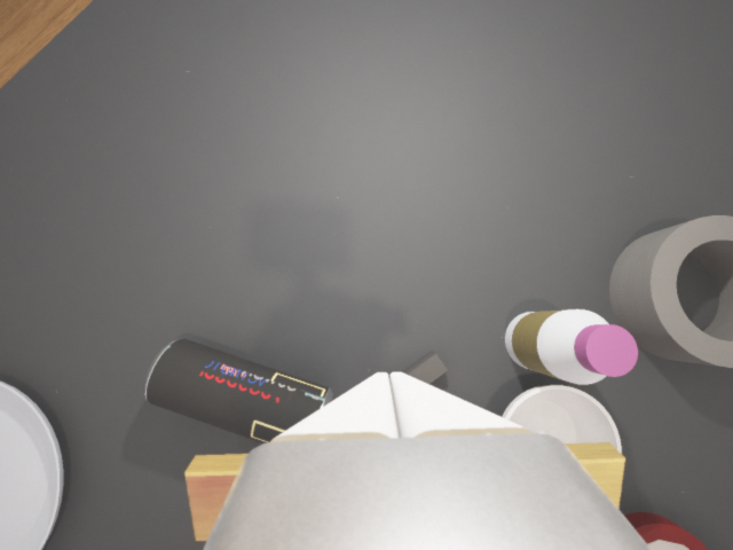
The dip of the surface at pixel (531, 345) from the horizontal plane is 90°.
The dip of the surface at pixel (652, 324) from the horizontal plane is 90°.
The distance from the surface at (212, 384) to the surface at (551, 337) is 23.7 cm.
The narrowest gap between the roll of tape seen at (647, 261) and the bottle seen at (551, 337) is 5.0 cm.
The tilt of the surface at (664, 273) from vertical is 90°.
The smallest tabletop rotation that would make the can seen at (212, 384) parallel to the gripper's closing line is 20°.
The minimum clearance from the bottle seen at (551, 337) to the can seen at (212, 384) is 15.0 cm.
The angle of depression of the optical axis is 83°.
